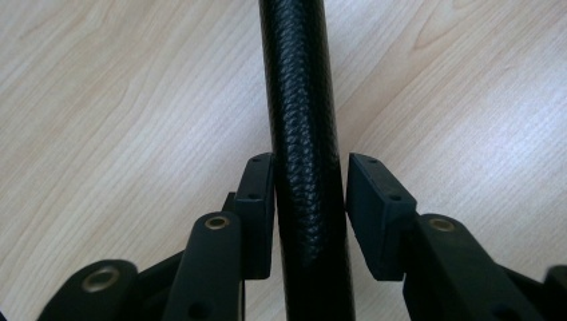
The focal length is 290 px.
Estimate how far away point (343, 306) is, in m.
0.087
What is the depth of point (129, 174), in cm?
19.6
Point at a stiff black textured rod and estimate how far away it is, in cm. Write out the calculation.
Position in the image: (294, 30)
Edge pixels: (276, 163), (338, 157)
Apparent size = sqrt((338 - 276)^2 + (163 - 157)^2) = 62 px
Real size ≈ 2.0 cm
Depth = focal length * real size / apparent size = 290 * 2.0 / 62 = 9.4 cm
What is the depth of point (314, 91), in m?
0.092
